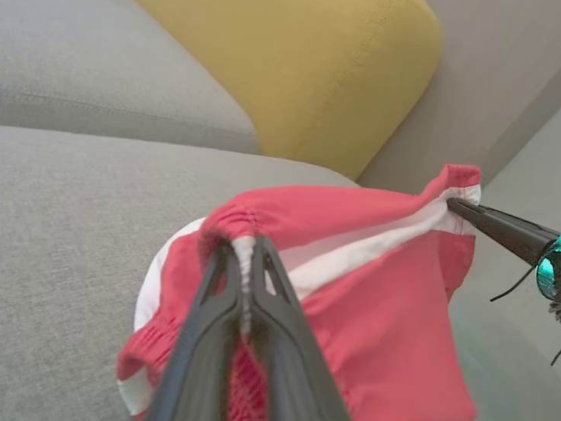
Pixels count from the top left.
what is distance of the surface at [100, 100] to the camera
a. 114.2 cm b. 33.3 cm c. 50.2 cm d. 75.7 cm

c. 50.2 cm

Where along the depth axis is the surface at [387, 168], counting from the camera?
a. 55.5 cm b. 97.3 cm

b. 97.3 cm

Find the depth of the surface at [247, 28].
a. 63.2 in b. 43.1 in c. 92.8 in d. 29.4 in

d. 29.4 in

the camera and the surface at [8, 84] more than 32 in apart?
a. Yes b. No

b. No

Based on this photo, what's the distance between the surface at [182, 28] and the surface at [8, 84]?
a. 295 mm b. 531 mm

b. 531 mm

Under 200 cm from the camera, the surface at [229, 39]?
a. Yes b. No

a. Yes

